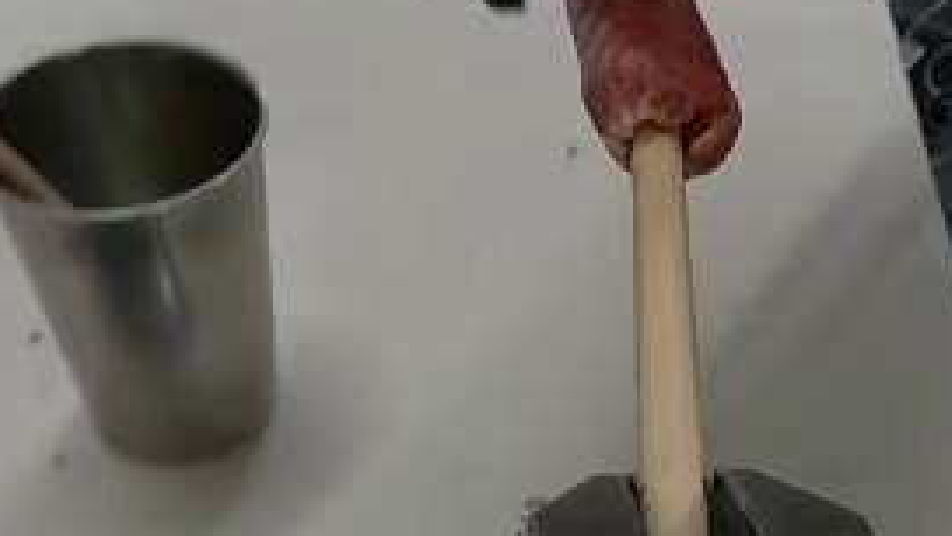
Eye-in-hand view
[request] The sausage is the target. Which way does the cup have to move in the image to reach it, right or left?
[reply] right
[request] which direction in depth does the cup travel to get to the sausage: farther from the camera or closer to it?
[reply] closer
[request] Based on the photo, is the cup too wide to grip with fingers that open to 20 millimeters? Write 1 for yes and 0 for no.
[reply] 1
